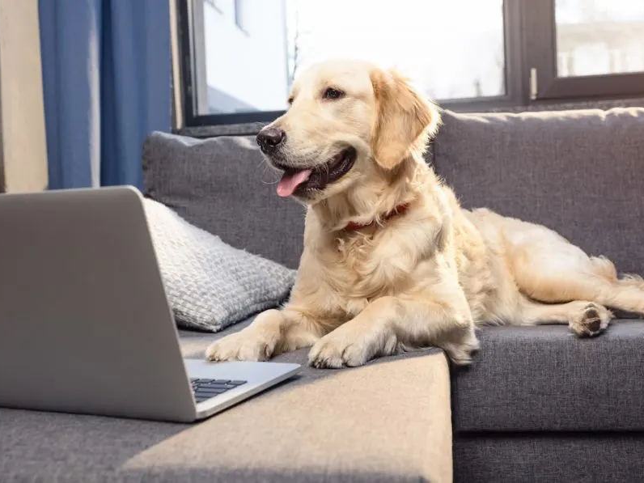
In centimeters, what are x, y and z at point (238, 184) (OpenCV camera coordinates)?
(-27, -18, 231)

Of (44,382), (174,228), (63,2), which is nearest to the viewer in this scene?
(44,382)

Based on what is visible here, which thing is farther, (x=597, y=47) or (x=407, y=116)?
(x=597, y=47)

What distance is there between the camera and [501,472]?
5.15ft

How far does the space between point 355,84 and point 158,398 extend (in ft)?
3.36

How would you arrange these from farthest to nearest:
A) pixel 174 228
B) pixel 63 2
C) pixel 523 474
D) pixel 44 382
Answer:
pixel 63 2 → pixel 174 228 → pixel 523 474 → pixel 44 382

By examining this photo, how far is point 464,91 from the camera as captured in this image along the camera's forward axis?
321 centimetres

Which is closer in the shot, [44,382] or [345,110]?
[44,382]

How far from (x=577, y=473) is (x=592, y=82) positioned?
1.79m

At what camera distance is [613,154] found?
88.0 inches

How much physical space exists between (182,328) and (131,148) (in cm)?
142

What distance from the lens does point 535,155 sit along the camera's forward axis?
2263mm

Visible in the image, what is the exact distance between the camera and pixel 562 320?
186cm

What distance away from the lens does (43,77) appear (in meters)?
3.03

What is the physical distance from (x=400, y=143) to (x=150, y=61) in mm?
1675

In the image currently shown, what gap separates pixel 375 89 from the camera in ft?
5.60

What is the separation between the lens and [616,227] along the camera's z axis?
218cm

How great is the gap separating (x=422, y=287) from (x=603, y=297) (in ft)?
1.98

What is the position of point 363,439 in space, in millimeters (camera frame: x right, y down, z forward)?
(48, 227, 834)

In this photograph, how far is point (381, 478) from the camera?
75cm

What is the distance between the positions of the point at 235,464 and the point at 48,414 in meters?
0.34

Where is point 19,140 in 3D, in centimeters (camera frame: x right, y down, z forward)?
(-130, -43, 308)

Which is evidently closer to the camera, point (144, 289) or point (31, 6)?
point (144, 289)
